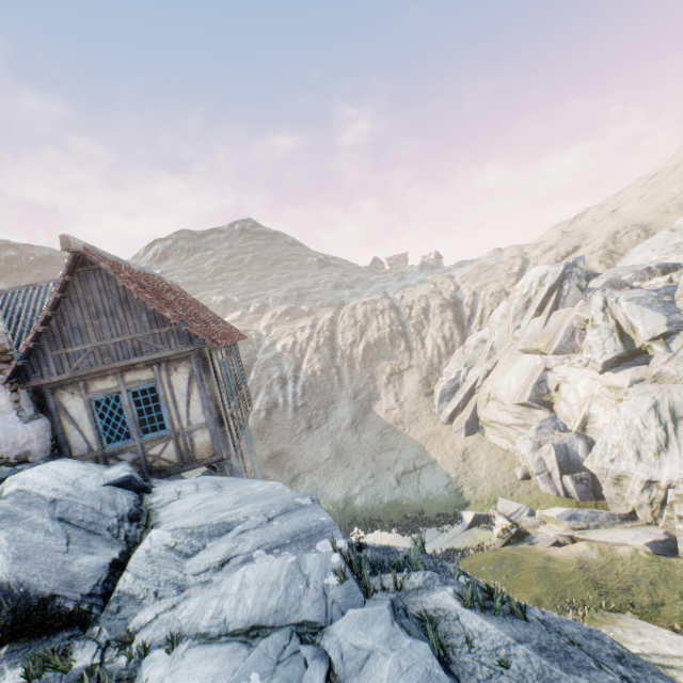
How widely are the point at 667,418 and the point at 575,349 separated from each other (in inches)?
309

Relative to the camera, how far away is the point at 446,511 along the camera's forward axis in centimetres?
1984

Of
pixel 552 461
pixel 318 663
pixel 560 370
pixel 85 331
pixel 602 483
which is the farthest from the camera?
pixel 560 370

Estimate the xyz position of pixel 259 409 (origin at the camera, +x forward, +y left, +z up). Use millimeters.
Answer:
(34375, 8218, -6821)

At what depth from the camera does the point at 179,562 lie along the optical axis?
4625 mm

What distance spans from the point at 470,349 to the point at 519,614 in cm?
3347

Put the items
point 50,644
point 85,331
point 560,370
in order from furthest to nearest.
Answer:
1. point 560,370
2. point 85,331
3. point 50,644

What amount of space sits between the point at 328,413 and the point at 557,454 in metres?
19.5

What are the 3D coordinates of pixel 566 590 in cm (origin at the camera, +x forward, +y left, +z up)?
(1221, -803, -891)

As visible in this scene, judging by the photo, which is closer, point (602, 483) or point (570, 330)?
point (602, 483)

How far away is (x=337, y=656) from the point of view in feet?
9.64

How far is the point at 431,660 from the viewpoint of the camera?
2.68 m

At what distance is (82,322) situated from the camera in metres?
8.23

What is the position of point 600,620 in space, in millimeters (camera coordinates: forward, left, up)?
(10531, -7981, -8606)

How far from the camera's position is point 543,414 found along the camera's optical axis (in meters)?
22.4

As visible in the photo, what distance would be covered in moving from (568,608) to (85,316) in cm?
1681

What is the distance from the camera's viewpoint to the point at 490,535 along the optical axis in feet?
56.8

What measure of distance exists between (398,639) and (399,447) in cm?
2523

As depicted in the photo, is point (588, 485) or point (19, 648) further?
point (588, 485)

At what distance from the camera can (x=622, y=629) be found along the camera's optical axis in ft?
32.9

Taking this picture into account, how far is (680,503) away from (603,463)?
3.50m

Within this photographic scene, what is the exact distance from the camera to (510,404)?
2475 cm

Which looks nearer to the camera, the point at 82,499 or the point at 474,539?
the point at 82,499
